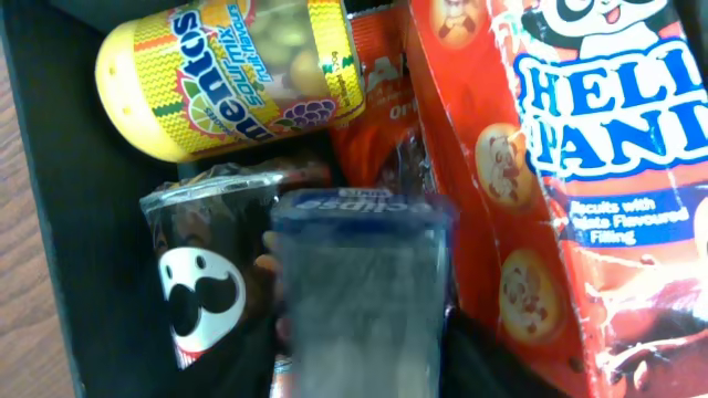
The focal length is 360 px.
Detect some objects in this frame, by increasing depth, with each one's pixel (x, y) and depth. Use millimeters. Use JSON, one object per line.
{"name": "red Hello Panda box", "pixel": [569, 138], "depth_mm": 74}
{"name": "yellow Mentos bottle", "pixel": [201, 77], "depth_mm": 107}
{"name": "black box", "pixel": [89, 182], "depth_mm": 114}
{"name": "red snack packet", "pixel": [384, 146], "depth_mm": 129}

